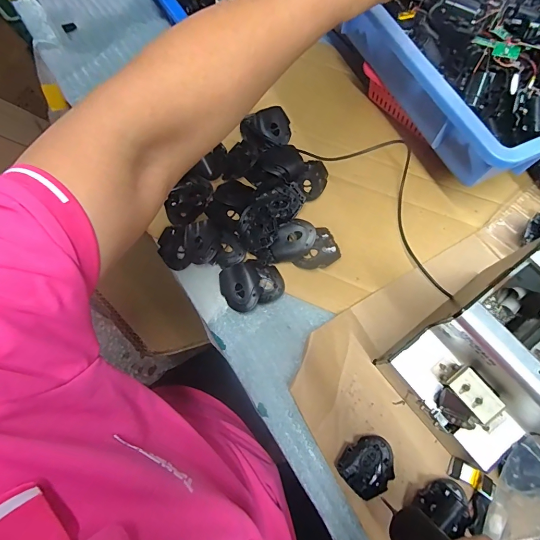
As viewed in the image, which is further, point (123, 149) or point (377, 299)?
point (377, 299)

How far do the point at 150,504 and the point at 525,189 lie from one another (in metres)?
0.55

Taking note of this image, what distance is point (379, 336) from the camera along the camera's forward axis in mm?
427

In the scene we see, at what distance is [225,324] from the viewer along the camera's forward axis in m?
0.45

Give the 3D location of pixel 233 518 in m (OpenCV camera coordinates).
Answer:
(-0.027, 0.184, 0.262)

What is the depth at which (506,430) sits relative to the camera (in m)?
0.32

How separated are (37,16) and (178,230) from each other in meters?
0.49

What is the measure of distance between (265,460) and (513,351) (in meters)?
0.33

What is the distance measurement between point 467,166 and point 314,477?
38.8cm

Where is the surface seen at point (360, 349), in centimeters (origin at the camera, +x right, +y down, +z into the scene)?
(10.8, 9.5, 42.5)

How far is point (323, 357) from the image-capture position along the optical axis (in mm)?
416

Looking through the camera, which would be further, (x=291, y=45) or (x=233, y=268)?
(x=233, y=268)

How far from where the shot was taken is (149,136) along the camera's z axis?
0.772 feet

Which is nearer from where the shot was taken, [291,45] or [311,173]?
[291,45]

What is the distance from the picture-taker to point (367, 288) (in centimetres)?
44.5

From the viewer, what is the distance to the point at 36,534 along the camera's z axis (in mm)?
169

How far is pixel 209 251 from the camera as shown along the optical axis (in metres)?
0.44

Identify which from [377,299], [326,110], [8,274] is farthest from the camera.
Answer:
[326,110]

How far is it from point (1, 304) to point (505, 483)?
1.554 feet

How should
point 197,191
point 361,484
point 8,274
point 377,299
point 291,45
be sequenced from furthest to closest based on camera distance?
point 197,191 → point 377,299 → point 361,484 → point 291,45 → point 8,274

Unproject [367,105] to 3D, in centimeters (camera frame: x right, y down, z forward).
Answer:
(14.8, -24.9, 53.7)

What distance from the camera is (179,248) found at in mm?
476

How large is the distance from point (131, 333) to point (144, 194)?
232mm
